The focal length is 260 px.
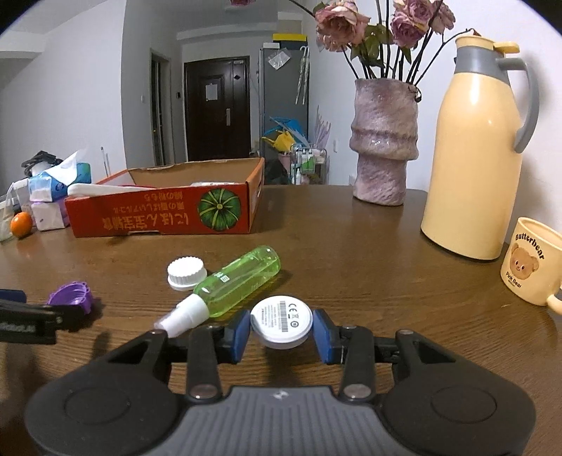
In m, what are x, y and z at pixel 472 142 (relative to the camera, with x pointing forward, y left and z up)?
(0.236, -0.234, 0.136)

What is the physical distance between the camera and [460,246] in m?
0.292

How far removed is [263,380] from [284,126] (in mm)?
2556

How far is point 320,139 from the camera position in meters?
2.140

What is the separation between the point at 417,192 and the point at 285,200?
0.349m

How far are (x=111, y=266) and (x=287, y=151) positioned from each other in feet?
7.786

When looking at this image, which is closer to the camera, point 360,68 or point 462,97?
point 462,97

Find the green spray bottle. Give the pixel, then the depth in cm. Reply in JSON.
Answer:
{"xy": [232, 284], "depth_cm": 20.8}

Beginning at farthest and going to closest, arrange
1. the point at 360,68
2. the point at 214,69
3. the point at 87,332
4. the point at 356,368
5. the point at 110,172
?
the point at 214,69, the point at 110,172, the point at 360,68, the point at 87,332, the point at 356,368

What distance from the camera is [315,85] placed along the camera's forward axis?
217.0cm

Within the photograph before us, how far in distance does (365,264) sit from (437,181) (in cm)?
16.9

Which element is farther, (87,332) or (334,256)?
(334,256)

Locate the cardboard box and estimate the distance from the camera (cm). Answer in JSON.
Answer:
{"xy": [165, 210], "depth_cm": 33.3}

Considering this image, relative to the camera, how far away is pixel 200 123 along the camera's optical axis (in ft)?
13.491

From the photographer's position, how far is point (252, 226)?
37.7cm

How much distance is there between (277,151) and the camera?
2598 mm

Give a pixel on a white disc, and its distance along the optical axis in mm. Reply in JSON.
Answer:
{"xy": [281, 321], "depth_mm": 133}

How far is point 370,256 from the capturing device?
11.86 inches

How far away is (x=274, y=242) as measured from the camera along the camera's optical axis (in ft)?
1.087

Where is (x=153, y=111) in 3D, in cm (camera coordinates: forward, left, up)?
(295.5, 180.5, 199.0)
